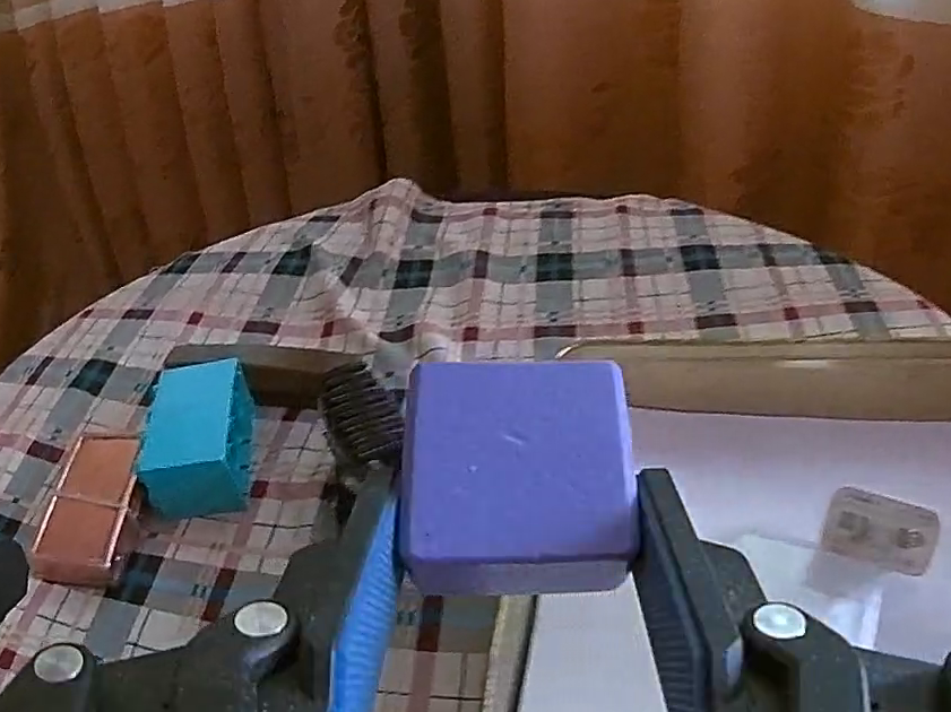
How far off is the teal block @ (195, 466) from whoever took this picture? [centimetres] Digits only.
24.3
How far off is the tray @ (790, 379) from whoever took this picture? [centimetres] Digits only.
25.8
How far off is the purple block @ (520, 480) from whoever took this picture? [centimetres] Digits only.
11.0
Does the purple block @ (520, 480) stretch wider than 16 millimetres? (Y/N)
Y
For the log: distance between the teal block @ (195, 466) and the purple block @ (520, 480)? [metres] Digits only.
0.185
